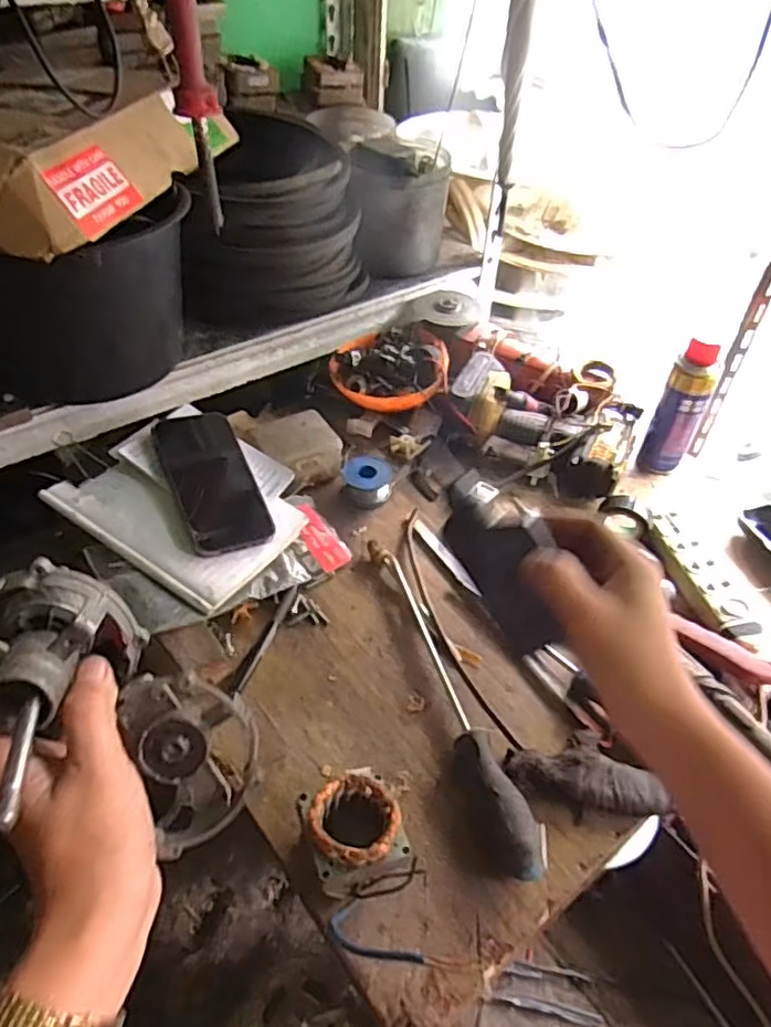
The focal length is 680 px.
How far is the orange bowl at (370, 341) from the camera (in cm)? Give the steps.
Edges: (328, 372), (448, 372)
Actual size parallel to the image plane ≈ 15.4 cm
Size in pixels = 448 - 328 = 120 px
Distance from the camera = focal length * actual size / size in pixels = 680 * 15.4 / 120 = 87.3 cm
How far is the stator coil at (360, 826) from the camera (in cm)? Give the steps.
Edges: (337, 775), (374, 885)
Actual size parallel to the image plane ≈ 8.3 cm
Size in pixels = sqrt((374 - 337)^2 + (885 - 775)^2) = 116 px
Distance from the camera = focal length * actual size / size in pixels = 680 * 8.3 / 116 = 48.7 cm
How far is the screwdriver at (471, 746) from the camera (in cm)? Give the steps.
Edges: (368, 544), (536, 880)
Actual size parallel to the image plane ≈ 32.7 cm
Size in pixels = sqrt((536 - 368)^2 + (880 - 544)^2) = 376 px
Distance from the camera = focal length * actual size / size in pixels = 680 * 32.7 / 376 = 59.1 cm
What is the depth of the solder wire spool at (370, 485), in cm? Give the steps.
Edges: (367, 454), (367, 509)
Actual size parallel to the image plane ≈ 6.2 cm
Size in pixels = 509 - 454 = 55 px
Distance from the camera = focal length * actual size / size in pixels = 680 * 6.2 / 55 = 76.7 cm
